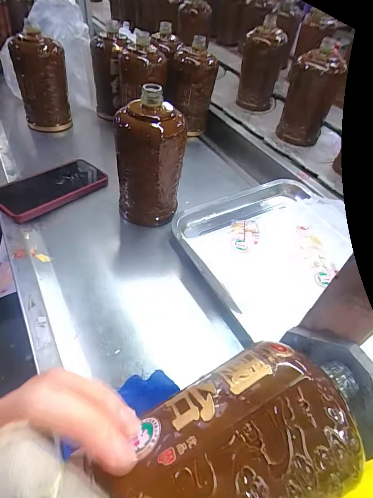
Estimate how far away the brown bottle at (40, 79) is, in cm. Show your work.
Opposite edges: (28, 25), (57, 132)
Actual span ≈ 21.3 cm
Span in the image = sqrt((57 - 28)^2 + (132 - 25)^2) = 111 px
Focal length ≈ 310 px
Distance from the camera = focal length * actual span / span in the image = 310 * 21.3 / 111 = 59.5 cm
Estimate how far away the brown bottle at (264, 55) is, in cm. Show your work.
Opposite edges: (274, 12), (249, 110)
Actual span ≈ 24.0 cm
Span in the image = sqrt((274 - 249)^2 + (110 - 12)^2) = 101 px
Distance from the camera = focal length * actual span / span in the image = 310 * 24.0 / 101 = 73.7 cm
